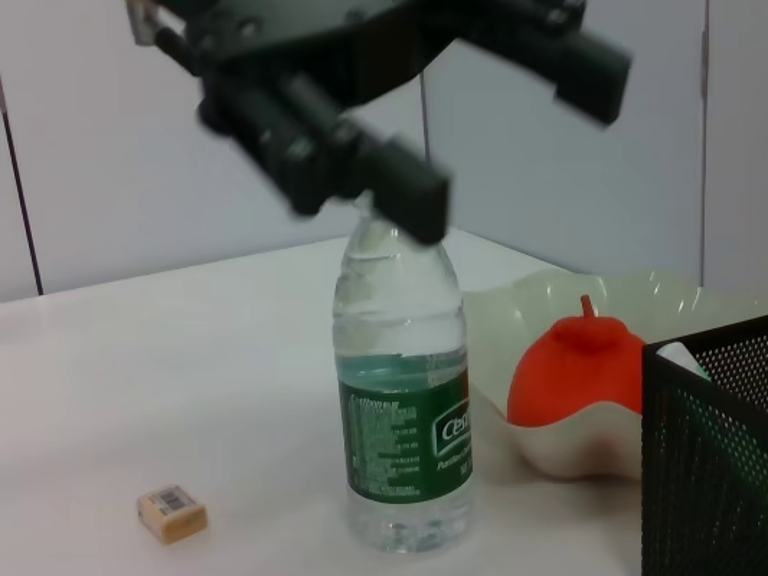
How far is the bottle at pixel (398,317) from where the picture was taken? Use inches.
Roughly 14.6 inches from the viewpoint.
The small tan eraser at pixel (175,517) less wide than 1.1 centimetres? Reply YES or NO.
NO.
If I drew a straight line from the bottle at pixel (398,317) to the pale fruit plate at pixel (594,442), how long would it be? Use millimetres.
Somewhere around 117 millimetres.
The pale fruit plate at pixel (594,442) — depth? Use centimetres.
41.2 centimetres from the camera.
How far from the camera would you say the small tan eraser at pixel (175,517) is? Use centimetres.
About 41.5 centimetres.
